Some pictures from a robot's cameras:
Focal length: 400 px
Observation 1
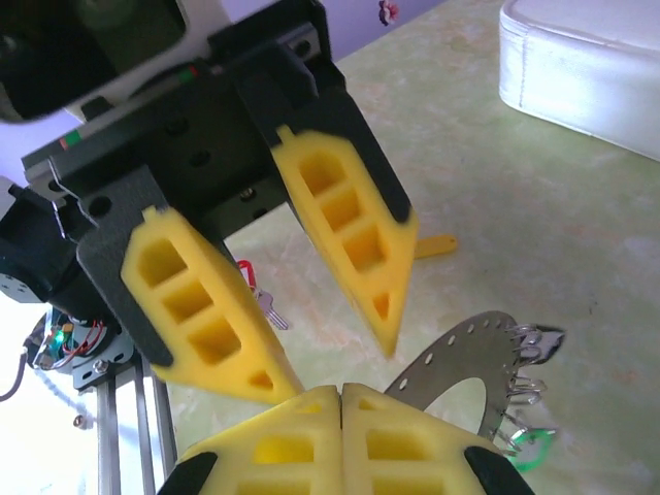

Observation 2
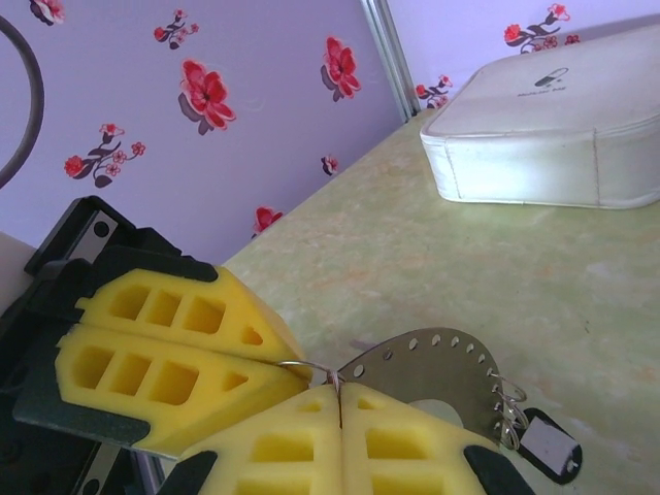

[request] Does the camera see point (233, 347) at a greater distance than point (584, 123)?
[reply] nope
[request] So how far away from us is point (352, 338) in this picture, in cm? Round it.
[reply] 41 centimetres
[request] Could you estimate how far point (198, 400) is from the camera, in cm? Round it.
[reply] 10 centimetres
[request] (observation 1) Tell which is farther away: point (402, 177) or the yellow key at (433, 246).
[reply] point (402, 177)
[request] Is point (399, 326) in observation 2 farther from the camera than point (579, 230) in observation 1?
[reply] yep
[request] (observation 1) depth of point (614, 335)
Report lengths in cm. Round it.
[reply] 28 centimetres
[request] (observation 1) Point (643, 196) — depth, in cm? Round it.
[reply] 33 centimetres
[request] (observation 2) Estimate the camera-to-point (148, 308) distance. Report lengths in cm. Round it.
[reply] 11 centimetres
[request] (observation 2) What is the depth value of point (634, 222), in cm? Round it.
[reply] 37 centimetres
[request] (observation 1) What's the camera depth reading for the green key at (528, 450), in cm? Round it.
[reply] 25 centimetres
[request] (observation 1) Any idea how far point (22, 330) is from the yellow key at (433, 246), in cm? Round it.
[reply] 49 centimetres
